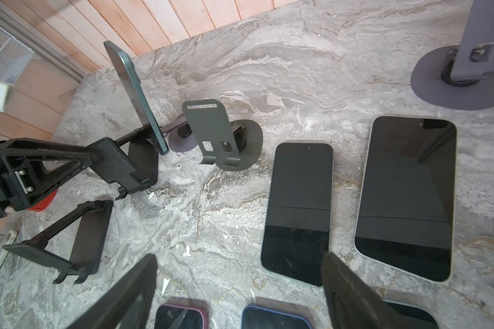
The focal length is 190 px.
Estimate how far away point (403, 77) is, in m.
0.24
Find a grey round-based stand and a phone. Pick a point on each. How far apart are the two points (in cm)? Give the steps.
Grey round-based stand: at (460, 94), depth ≈ 20.8 cm
Phone: at (296, 236), depth ≈ 21.1 cm
Gap across the image ≈ 22.9 cm
Depth gap = 21.1 - 20.8 = 0.3 cm
Straight-line distance = √(gap across the image² + depth gap²) = √(22.9² + 0.3²) = 22.9 cm
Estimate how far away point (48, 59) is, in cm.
61.6
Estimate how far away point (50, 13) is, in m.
0.52
